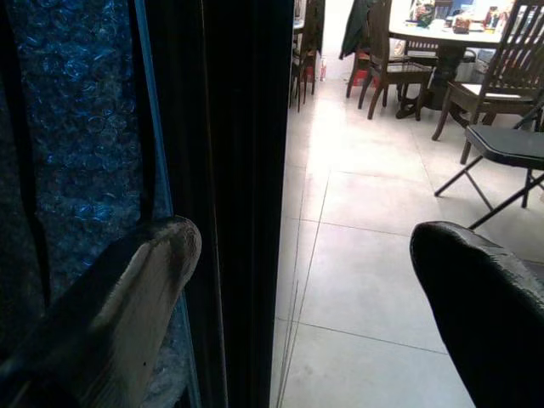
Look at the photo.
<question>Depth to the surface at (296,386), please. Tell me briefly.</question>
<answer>Estimated at 36.3 inches.</answer>
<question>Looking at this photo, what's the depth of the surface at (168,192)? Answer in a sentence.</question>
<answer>The camera is 9.0 inches from the surface at (168,192).</answer>
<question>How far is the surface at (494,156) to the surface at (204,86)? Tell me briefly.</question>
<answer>Somewhere around 59.5 inches.</answer>
